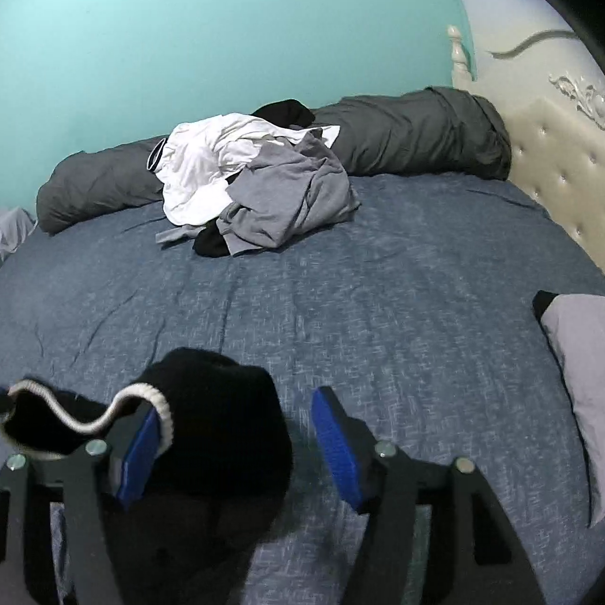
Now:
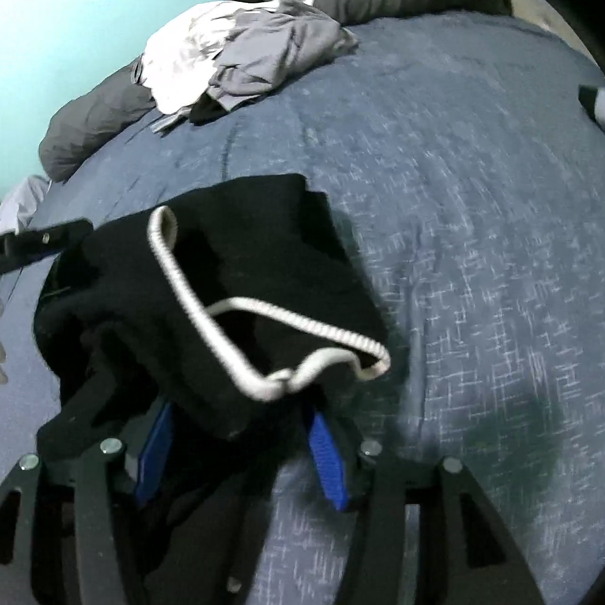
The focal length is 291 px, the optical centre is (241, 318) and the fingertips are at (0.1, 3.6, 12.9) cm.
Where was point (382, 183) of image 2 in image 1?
[343, 392]
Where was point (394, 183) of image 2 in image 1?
[352, 394]
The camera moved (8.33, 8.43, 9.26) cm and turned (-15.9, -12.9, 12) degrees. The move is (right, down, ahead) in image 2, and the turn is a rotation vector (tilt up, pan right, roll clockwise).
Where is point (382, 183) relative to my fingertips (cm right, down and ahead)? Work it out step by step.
Match in image 1: (343, 392)
Lens distortion: too large to triangulate
Estimated depth ≈ 21.2 cm
Right of the camera ≈ 12.2 cm
Down from the camera ≈ -11.7 cm
From the fingertips = (right, down, depth) - fingertips = (12.2, -11.7, 21.2) - (0.1, 3.6, 12.9) = (12.1, -15.3, 8.3) cm
Would the fingertips close on that exact spot? no
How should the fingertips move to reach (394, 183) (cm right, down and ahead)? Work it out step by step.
Match in image 1: (352, 394)
Lens distortion: too large to triangulate
Estimated depth ≈ 20.5 cm
Right of the camera ≈ 13.1 cm
Down from the camera ≈ -11.5 cm
From the fingertips = (right, down, depth) - fingertips = (13.1, -11.5, 20.5) - (0.1, 3.6, 12.9) = (13.0, -15.1, 7.6) cm
Would the fingertips close on that exact spot? no
